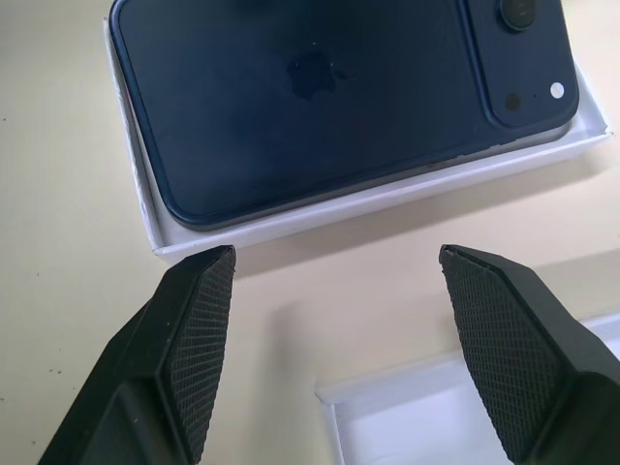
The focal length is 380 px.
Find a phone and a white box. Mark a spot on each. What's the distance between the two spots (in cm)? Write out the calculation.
Phone: pixel (276, 106), depth ≈ 12.8 cm
White box: pixel (172, 241), depth ≈ 12.7 cm
Difference across the image ≈ 5.7 cm
Depth difference = 12.8 - 12.7 = 0.1 cm
Distance = sqrt(difference across the image^2 + depth difference^2) = sqrt(5.7^2 + 0.1^2) = 5.7 cm
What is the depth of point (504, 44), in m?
0.135
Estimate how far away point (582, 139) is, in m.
0.146
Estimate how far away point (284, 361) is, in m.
0.129
